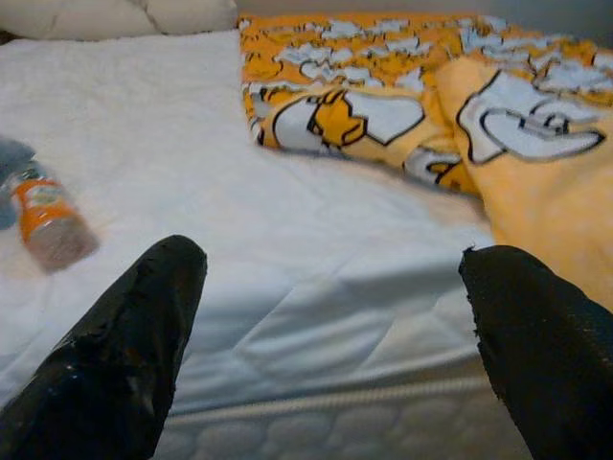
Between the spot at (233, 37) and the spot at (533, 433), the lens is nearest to the spot at (533, 433).
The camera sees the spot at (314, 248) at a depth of 36.7 cm.
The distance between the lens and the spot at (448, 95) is 51.3 cm.
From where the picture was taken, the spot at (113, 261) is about 37.3 cm away.
